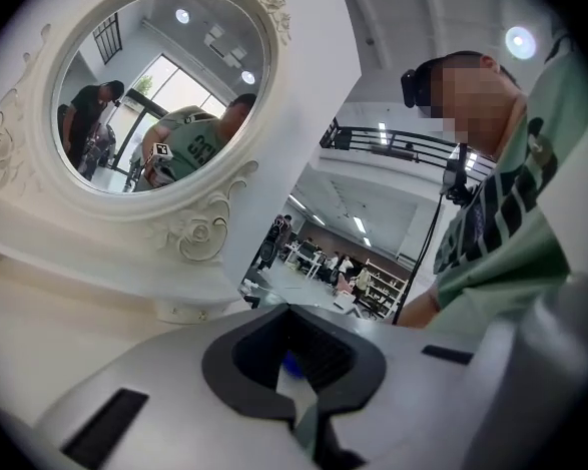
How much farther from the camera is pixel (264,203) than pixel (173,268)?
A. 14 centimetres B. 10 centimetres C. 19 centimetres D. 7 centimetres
C.

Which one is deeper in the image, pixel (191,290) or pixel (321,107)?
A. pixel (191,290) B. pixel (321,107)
B.

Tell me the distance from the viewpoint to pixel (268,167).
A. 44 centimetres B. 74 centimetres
A.

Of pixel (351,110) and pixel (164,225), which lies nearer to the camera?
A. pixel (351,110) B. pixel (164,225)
B.

